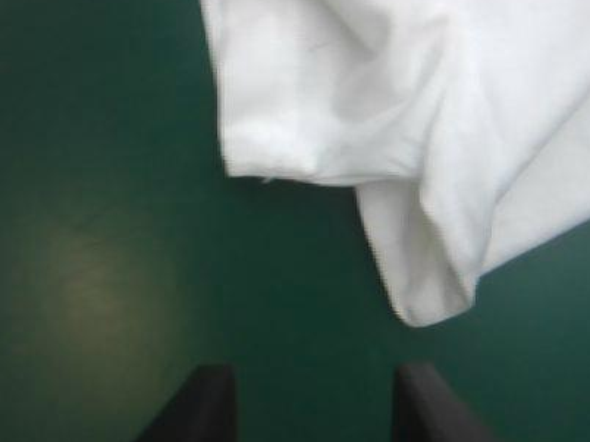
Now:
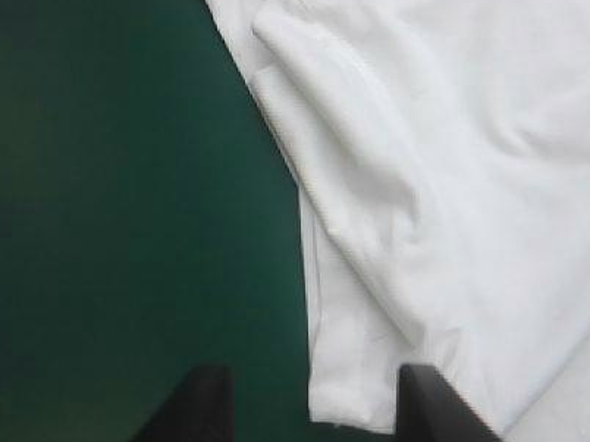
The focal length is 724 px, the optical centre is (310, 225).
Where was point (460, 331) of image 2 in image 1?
[446, 21]
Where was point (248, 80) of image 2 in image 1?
out of view
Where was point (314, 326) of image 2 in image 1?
[218, 34]
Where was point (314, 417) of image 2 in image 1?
[233, 171]
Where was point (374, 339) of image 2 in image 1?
[312, 49]
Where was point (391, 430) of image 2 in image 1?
[346, 181]
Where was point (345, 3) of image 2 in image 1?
out of view
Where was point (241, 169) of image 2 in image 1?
out of view
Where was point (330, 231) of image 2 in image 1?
out of view
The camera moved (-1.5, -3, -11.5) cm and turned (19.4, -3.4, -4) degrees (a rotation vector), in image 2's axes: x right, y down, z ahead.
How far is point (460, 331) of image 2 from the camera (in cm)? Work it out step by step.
In image 1: (446, 21)
Lens distortion: small
Without the rotation = (446, 21) rotated by (-19.4, 3.4, 4) degrees = (491, 281)
Parallax in y = 281 − 331 = -50 px
Pixels from centre = 281 − 225 = 56 px
Depth = (focal length × move down − pixels from centre × move ahead) / parallax = (724 × (-3) − 56 × (-11.5)) / (-50) = (-2172 − (-644)) / (-50) = -1528 / (-50) = 30.6 cm
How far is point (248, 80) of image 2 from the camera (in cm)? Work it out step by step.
In image 1: out of view, so can't triangulate
Depth ≈ 37.0 cm
